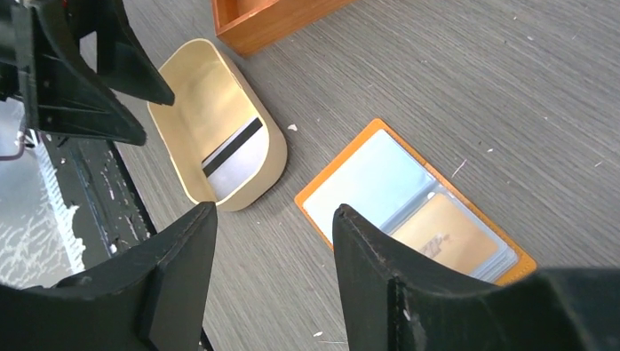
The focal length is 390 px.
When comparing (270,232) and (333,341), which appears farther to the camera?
(270,232)

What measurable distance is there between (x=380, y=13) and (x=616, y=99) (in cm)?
19.3

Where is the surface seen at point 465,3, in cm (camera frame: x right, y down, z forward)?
(12.8, -14.3, 32.5)

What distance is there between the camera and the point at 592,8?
284 mm

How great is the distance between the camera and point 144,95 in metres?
0.354

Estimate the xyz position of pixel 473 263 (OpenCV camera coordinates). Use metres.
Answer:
(0.109, 0.059, 0.267)

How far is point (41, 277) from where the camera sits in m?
0.482

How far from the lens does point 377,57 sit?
1.144 ft

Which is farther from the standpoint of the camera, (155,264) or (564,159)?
(564,159)

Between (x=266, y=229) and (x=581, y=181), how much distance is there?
0.241 meters

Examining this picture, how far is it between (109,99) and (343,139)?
0.194m

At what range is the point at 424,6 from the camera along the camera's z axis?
1.118 feet

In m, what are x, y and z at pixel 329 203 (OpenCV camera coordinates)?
(0.016, 0.024, 0.324)

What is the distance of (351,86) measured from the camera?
13.90 inches

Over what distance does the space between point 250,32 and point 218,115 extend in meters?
0.094

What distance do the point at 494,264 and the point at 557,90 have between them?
0.430 feet

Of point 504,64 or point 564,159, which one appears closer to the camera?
point 564,159

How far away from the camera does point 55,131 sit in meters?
0.279

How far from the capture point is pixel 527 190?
27.5 cm

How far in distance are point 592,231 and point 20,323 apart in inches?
11.81

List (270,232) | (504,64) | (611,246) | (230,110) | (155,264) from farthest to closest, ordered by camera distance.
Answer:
(230,110) > (270,232) > (504,64) > (611,246) > (155,264)

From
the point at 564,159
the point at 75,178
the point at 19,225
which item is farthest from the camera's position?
the point at 19,225

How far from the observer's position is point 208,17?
1.521 ft
